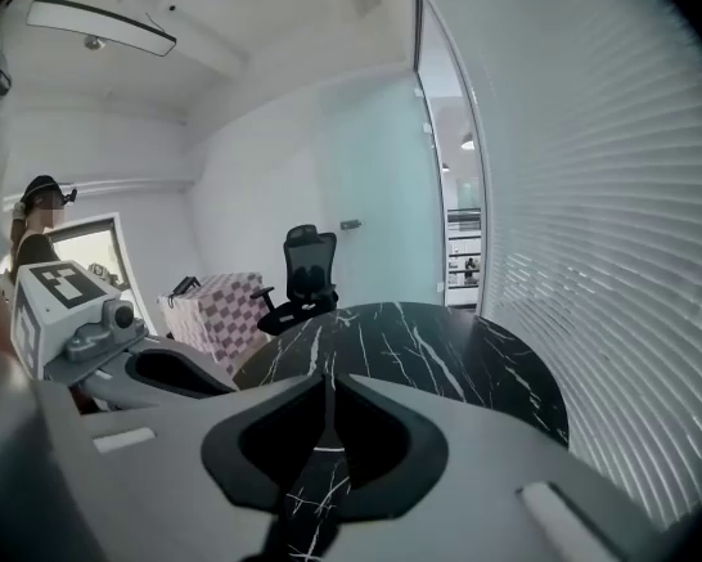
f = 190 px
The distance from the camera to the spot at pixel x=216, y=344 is 1.18m.
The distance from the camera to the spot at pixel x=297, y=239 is 1.69m.
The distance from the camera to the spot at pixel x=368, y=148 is 1.56m.
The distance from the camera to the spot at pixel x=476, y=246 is 1.98m.
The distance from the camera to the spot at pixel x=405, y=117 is 1.40m.
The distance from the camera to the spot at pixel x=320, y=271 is 1.69m.
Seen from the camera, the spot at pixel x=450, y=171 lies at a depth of 2.90m.
